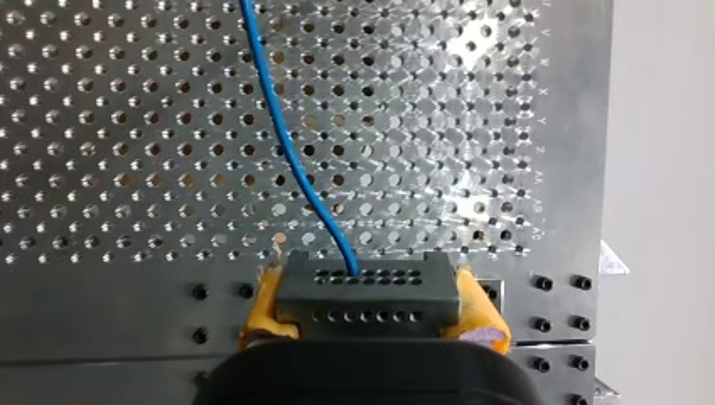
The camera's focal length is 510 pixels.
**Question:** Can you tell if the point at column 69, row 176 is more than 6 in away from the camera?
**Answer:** Yes

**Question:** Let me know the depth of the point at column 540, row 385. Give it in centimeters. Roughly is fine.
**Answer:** About 38 cm.

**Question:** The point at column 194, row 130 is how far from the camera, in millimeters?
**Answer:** The depth is 333 mm.

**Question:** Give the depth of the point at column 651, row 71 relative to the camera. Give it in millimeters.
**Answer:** Depth: 389 mm.

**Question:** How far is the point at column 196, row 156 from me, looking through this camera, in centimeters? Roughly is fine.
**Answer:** It's 33 cm away.

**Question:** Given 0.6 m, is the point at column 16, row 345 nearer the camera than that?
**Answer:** Yes

